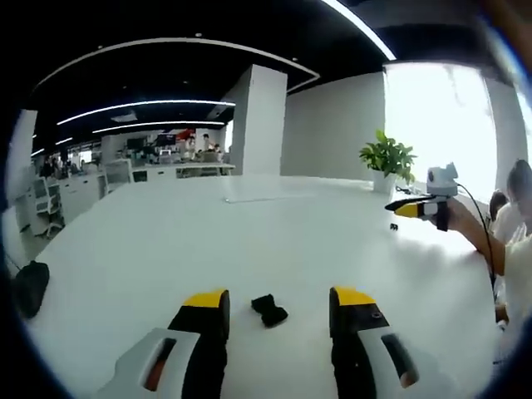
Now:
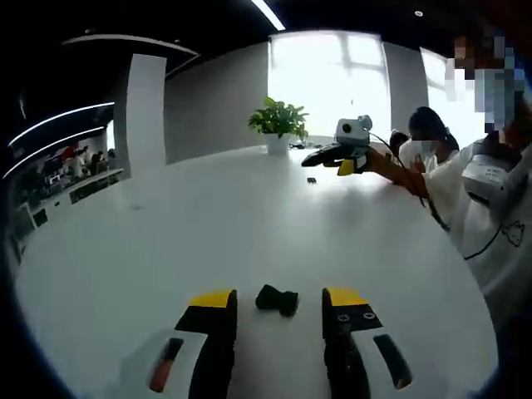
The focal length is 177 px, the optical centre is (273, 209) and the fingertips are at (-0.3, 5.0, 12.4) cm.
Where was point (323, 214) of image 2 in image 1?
[395, 263]
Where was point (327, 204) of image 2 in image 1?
[403, 256]
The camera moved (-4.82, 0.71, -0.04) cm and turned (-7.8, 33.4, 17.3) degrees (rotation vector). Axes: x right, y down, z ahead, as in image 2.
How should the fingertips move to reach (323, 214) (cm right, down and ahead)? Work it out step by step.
Match in image 1: (395, 263)
Lens distortion: too large to triangulate
Depth by eye ≈ 26.0 cm
Right of the camera ≈ 7.5 cm
Down from the camera ≈ 0.9 cm
From the fingertips = (right, down, depth) - fingertips = (7.5, 0.9, 26.0) - (-0.3, 5.0, 12.4) = (7.8, -4.1, 13.6) cm
Between the fingers? no
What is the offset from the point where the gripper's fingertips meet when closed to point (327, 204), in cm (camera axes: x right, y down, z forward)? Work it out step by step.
Match in image 1: (403, 256)
Lens distortion: too large to triangulate
Depth by eye ≈ 29.2 cm
Right of the camera ≈ 9.2 cm
Down from the camera ≈ -0.7 cm
From the fingertips = (right, down, depth) - fingertips = (9.2, -0.7, 29.2) - (-0.3, 5.0, 12.4) = (9.5, -5.7, 16.8) cm
Between the fingers? no
